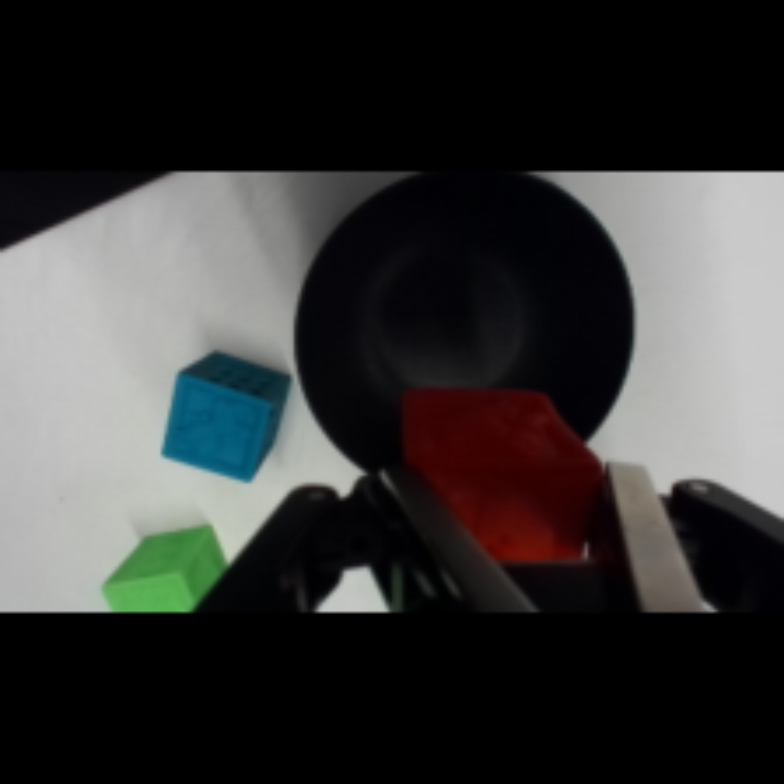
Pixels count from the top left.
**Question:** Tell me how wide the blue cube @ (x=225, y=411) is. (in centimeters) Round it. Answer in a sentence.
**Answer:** The blue cube @ (x=225, y=411) measures 6 cm across.

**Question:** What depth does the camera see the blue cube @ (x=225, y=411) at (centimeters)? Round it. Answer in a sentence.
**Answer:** The blue cube @ (x=225, y=411) sits 24 cm from the camera.

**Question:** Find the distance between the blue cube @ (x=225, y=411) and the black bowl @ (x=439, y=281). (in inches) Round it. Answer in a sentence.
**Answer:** The direct distance between the blue cube @ (x=225, y=411) and the black bowl @ (x=439, y=281) works out to 6 in.

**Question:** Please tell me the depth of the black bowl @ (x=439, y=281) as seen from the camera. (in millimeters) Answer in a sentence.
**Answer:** Along the camera's viewing axis, the black bowl @ (x=439, y=281) is 267 mm out.

